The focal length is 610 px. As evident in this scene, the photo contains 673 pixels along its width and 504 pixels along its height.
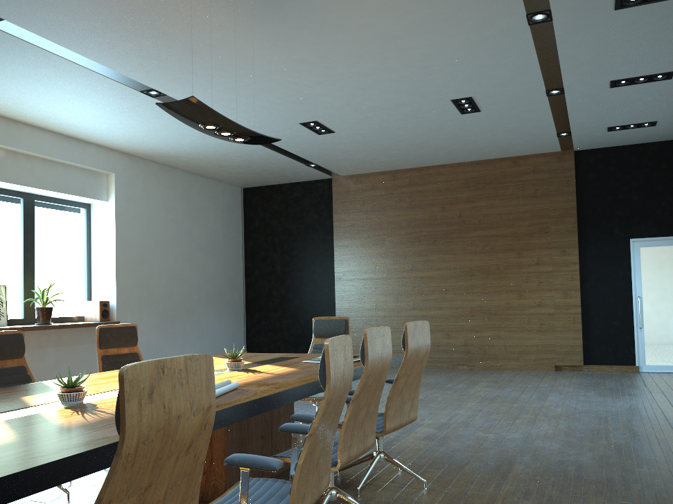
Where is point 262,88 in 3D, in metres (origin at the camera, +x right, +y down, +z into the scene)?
(-0.84, -1.86, 7.04)

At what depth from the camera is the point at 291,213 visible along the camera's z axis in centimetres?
1252

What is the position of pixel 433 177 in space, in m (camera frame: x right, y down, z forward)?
(1.78, -1.36, 11.30)

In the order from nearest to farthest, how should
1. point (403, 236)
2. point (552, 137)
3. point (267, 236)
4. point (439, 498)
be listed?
point (439, 498) → point (552, 137) → point (403, 236) → point (267, 236)

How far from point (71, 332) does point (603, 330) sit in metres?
8.31

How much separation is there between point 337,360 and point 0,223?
736 centimetres

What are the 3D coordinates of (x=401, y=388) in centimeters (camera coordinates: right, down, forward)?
(44, 91, 408)

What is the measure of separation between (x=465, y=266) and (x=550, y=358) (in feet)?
6.98

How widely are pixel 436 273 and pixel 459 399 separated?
12.6 ft

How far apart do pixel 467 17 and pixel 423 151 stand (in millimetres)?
4811

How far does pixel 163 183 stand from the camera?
419 inches

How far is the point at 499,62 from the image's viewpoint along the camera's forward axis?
21.3 ft

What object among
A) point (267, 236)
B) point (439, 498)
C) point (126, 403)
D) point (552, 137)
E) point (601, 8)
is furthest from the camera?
point (267, 236)

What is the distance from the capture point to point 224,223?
12.3 meters

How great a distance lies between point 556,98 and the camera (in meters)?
7.71

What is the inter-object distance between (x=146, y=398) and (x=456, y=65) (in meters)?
5.70

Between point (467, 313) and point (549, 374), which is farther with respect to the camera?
point (467, 313)

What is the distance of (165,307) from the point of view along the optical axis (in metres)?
10.5

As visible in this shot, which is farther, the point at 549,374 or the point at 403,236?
the point at 403,236

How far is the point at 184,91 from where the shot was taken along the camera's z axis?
279 inches

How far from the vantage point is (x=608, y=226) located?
33.4ft

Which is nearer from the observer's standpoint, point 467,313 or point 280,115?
point 280,115

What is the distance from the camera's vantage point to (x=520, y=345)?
10.5 meters
